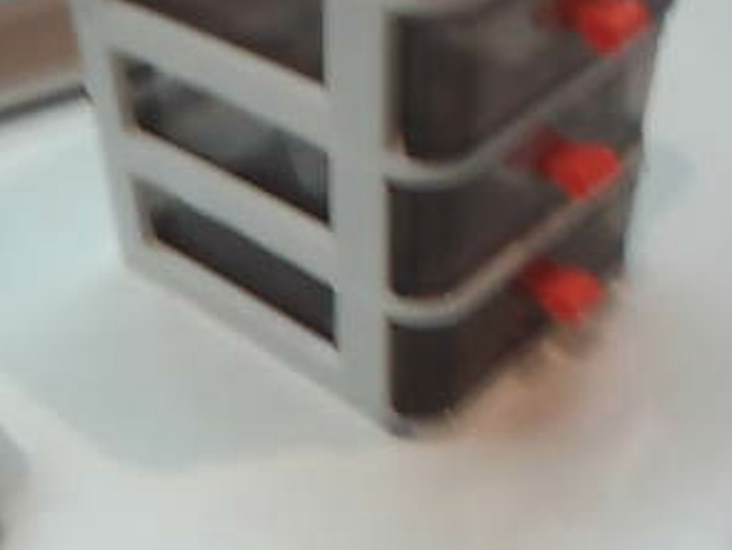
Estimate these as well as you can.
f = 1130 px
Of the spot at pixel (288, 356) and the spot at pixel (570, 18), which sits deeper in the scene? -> the spot at pixel (288, 356)
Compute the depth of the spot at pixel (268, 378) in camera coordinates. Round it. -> 0.40 m
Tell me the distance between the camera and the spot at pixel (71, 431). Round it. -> 0.38 m
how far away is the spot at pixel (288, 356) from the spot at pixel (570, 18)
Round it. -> 0.15 m
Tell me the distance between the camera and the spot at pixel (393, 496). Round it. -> 0.36 m
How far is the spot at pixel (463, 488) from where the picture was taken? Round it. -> 0.36 m
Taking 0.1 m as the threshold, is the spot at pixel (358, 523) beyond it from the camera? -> yes
